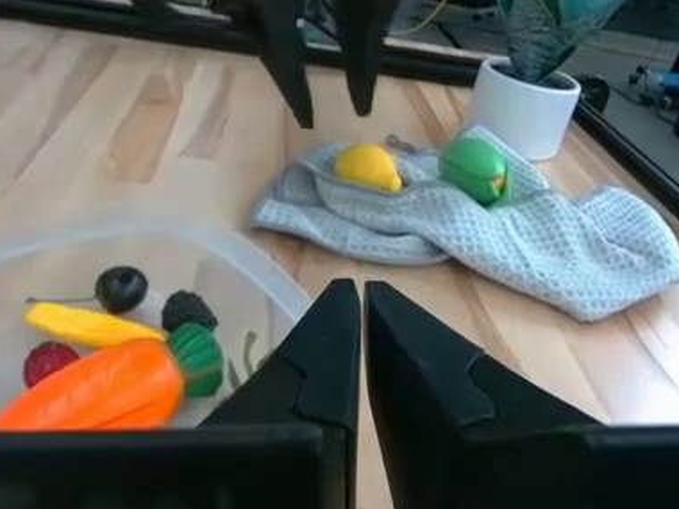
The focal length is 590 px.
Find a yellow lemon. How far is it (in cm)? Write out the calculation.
Position in the image: (363, 165)
Endpoints: (339, 156), (398, 172)
Span in the image = sqrt((398 - 339)**2 + (172 - 156)**2) = 61 px
Actual span ~ 4.4 cm
Depth = focal length * actual span / span in the image = 590 * 4.4 / 61 = 42.6 cm
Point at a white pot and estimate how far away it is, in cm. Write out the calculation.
Position in the image: (522, 109)
Endpoints: (474, 87), (567, 124)
Span in the image = sqrt((567 - 474)**2 + (124 - 87)**2) = 100 px
Actual span ~ 9.6 cm
Depth = focal length * actual span / span in the image = 590 * 9.6 / 100 = 56.6 cm
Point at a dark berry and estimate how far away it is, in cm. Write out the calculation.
Position in the image: (184, 308)
Endpoints: (161, 312), (209, 310)
Span in the image = sqrt((209 - 161)**2 + (312 - 310)**2) = 48 px
Actual span ~ 2.2 cm
Depth = focal length * actual span / span in the image = 590 * 2.2 / 48 = 27.0 cm
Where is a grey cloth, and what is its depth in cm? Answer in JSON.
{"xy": [581, 252], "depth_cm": 39.8}
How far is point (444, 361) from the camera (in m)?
0.072
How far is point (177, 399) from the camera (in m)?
0.216
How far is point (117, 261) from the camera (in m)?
0.333
